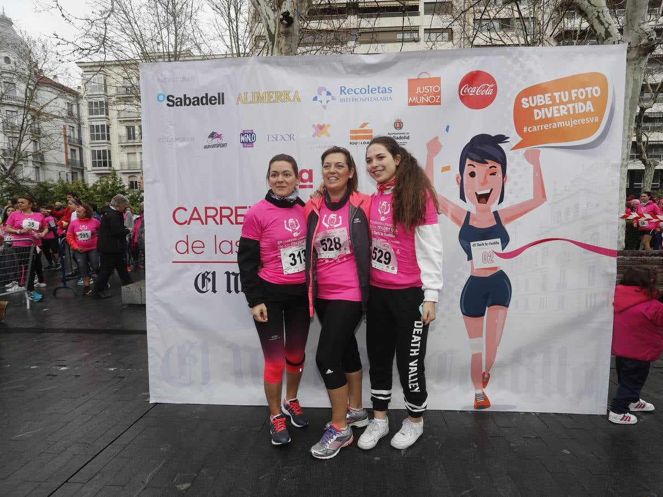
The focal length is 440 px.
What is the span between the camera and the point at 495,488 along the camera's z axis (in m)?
2.51

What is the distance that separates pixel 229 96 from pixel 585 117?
282 cm

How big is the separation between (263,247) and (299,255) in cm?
26

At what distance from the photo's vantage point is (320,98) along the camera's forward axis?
11.6ft

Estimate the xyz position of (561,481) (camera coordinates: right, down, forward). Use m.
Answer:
(1.37, 1.39, 2.57)

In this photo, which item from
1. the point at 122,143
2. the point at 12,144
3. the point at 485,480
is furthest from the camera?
the point at 122,143

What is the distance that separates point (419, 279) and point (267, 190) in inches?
60.3

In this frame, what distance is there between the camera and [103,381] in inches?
171

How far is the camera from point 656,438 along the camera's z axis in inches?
120

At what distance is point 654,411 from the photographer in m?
3.46

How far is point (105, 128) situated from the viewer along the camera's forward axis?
188ft

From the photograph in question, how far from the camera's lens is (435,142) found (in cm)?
347

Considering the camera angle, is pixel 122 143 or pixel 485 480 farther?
pixel 122 143

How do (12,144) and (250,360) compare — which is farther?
(12,144)

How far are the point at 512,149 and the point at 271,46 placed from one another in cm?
504

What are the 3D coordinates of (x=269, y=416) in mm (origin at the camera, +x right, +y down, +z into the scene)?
(-499, 1353, 3545)

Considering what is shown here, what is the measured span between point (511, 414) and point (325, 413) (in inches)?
59.0

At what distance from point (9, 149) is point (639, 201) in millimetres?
38833

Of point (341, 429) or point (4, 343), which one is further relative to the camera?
point (4, 343)

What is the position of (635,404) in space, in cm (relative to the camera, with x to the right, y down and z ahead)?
(246, 127, 348)

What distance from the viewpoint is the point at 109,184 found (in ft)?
98.6

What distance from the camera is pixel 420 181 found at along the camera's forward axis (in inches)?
111

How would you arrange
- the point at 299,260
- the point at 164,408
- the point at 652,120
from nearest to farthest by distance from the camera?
the point at 299,260 < the point at 164,408 < the point at 652,120
